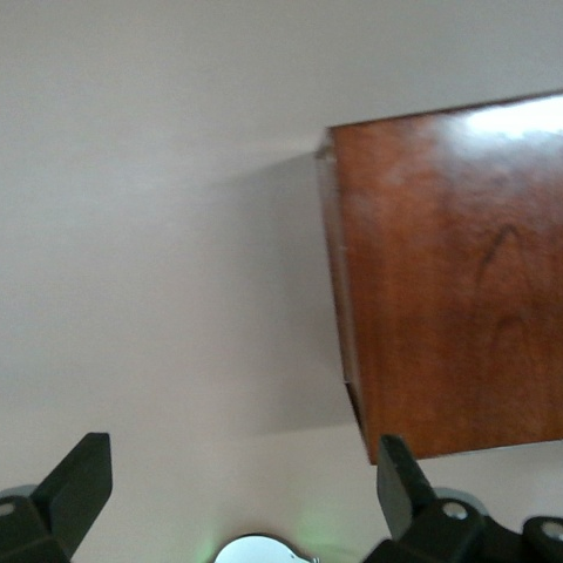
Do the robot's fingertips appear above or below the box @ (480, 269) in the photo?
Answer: In the photo, the robot's fingertips are below the box @ (480, 269).
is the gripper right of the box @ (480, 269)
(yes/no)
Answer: No.
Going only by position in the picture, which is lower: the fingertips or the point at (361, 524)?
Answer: The point at (361, 524) is lower in the picture.
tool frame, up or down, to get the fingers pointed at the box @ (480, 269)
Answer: Move the gripper up.
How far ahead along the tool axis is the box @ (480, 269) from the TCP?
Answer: Around 10.9 inches forward.
